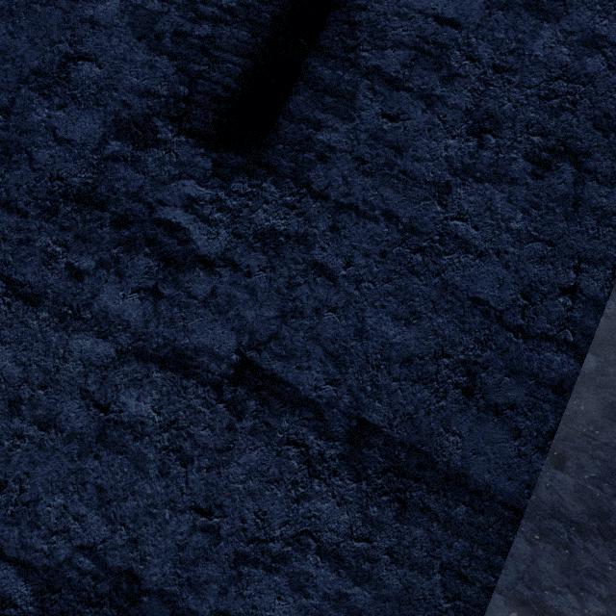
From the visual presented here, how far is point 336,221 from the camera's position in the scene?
1285 millimetres

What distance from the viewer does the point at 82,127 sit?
4.45 ft

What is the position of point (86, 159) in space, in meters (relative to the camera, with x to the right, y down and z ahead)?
(-0.97, -0.65, 1.34)

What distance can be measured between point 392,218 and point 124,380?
128cm

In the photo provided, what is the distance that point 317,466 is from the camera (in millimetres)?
1199

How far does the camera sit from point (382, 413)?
121 centimetres

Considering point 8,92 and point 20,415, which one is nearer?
point 20,415

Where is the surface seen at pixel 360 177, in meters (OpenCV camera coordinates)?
(0.22, -0.55, 1.30)

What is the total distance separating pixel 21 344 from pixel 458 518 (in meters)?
1.88

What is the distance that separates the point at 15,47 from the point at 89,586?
2.32 meters

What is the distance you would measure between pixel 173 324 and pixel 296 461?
737 mm

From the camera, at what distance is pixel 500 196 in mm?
1275

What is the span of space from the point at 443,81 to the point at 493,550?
6.22 feet

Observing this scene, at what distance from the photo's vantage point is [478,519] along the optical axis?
1.17 meters

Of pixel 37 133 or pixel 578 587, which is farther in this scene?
pixel 578 587

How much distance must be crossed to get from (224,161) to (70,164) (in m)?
0.68

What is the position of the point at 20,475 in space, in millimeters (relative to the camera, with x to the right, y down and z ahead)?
(-1145, 669, 1228)

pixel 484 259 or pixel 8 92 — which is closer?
pixel 484 259

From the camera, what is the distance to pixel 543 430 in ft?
3.90

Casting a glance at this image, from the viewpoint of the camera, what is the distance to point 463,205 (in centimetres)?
128

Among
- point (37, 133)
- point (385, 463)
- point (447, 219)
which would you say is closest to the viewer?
point (385, 463)

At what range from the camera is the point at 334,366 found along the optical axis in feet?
4.04

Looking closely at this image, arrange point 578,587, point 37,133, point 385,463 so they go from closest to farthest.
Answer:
point 385,463, point 37,133, point 578,587
